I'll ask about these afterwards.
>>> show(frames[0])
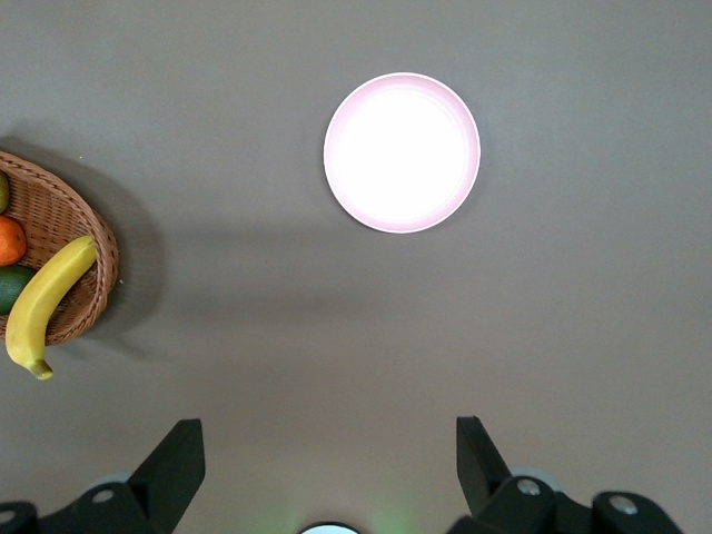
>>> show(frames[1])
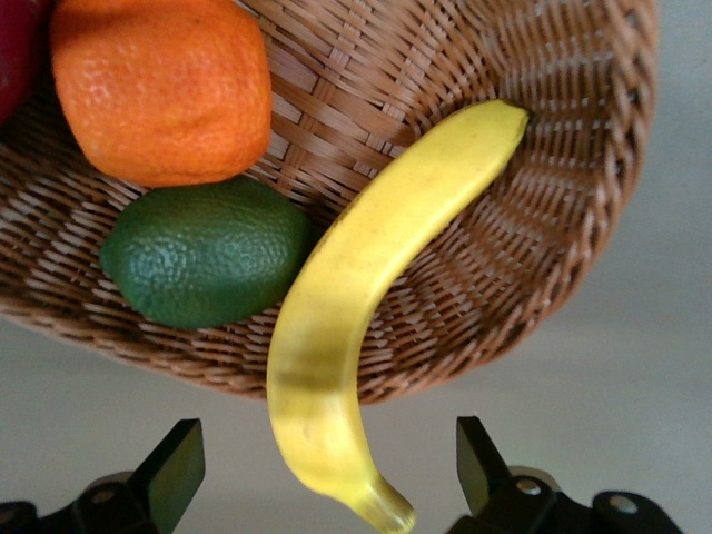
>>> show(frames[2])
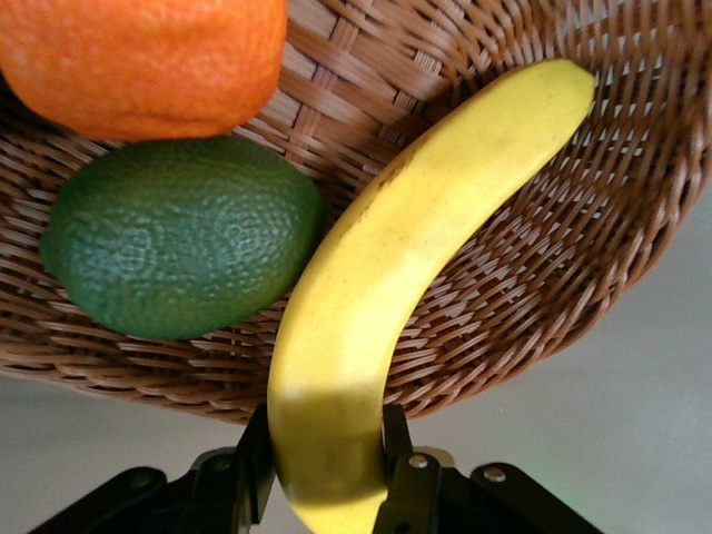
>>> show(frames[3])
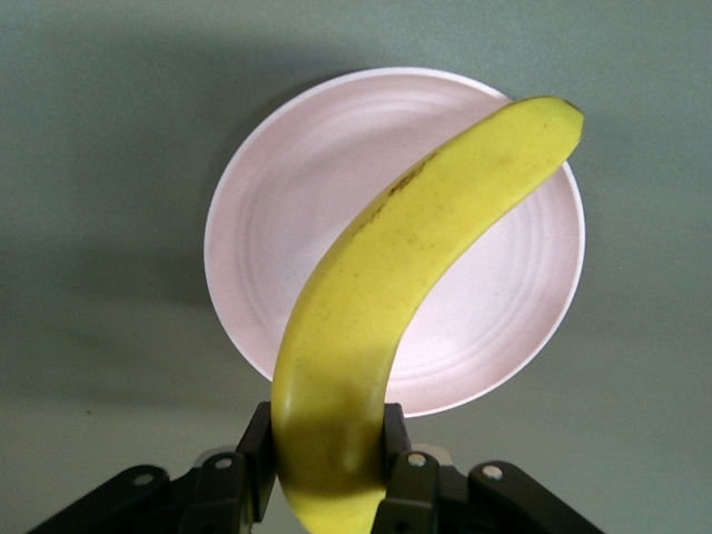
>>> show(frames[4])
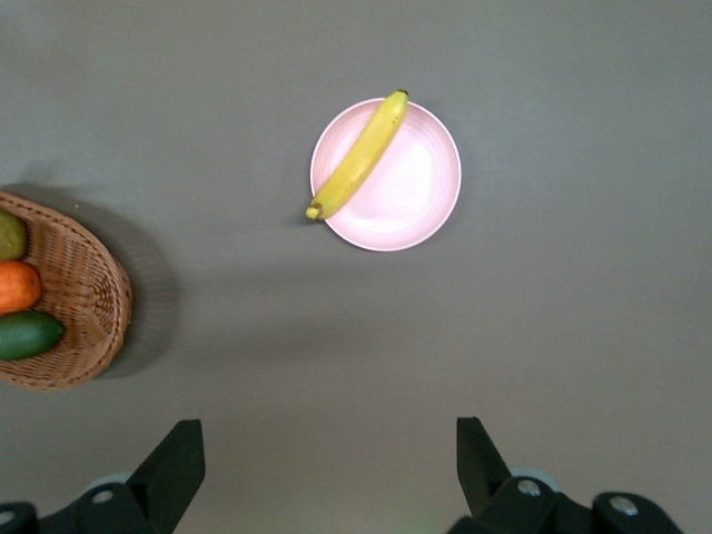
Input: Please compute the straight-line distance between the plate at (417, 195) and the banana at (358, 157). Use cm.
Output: Going straight from the plate at (417, 195) to the banana at (358, 157) covers 10.1 centimeters.
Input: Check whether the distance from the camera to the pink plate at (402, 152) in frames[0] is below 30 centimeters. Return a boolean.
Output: False
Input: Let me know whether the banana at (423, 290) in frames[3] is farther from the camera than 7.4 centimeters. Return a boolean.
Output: True
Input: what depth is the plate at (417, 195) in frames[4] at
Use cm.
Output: The plate at (417, 195) in frames[4] appears at a camera distance of 57.8 centimeters.
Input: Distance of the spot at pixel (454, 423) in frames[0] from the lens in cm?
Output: The distance from the camera to the spot at pixel (454, 423) in frames[0] is 64.5 centimeters.
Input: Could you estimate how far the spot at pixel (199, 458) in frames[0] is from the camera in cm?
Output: From where the picture was taken, the spot at pixel (199, 458) in frames[0] is about 14.6 centimeters away.
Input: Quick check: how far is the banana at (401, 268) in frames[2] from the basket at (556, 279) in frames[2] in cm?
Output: Between the banana at (401, 268) in frames[2] and the basket at (556, 279) in frames[2], the distance is 7.6 centimeters.
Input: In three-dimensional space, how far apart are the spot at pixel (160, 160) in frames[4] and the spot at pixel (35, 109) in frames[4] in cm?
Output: The spot at pixel (160, 160) in frames[4] and the spot at pixel (35, 109) in frames[4] are 18.6 centimeters apart.
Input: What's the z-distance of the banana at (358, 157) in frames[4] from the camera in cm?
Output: Measured from the camera, the banana at (358, 157) in frames[4] is 52.8 centimeters away.
